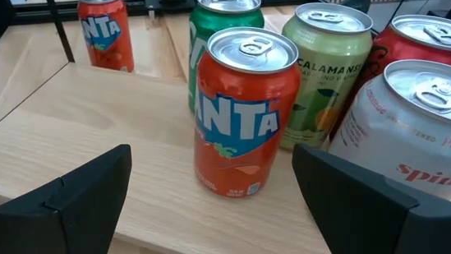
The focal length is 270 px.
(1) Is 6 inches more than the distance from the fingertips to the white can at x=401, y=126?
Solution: yes
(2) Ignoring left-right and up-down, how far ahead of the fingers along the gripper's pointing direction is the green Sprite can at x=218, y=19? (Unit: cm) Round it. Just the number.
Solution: 12
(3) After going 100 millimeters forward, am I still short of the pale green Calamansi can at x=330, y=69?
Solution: no
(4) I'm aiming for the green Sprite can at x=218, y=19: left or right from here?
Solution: right
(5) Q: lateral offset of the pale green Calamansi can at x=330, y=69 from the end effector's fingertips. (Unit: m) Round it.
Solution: 0.09 to the right
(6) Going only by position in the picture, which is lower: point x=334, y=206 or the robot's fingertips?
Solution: point x=334, y=206
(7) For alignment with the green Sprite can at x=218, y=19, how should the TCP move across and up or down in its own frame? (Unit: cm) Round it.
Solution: 1 to the right; 5 up
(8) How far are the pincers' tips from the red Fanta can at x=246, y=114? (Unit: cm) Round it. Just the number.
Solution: 5
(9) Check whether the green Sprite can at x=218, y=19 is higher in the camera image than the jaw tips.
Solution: yes
